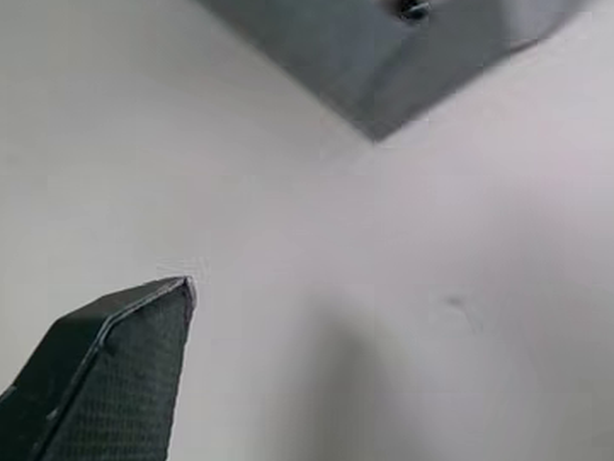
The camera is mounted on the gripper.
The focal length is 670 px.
- Does the spot at pixel 174,284 sit beyond the 4.4cm mark from the camera?
- Yes
- From this vantage point, how far off is the spot at pixel 463,327, in cm? Round it.
- Approx. 14cm
- Determine the distance from the spot at pixel 267,381 to the spot at pixel 461,50. (Unit: cm) Round it.
- Approx. 11cm
- depth from camera for the spot at pixel 322,116
(Unit: cm) Round it.
- Approx. 19cm
- How far back from the lens is the spot at pixel 267,381, in cm? Round it.
- Approx. 14cm
- Camera distance of the spot at pixel 322,398, in cm? Round it.
- Approx. 14cm
- I want to know how far the spot at pixel 220,41 is from the camera. (Unit: cm) Round it.
- Approx. 22cm
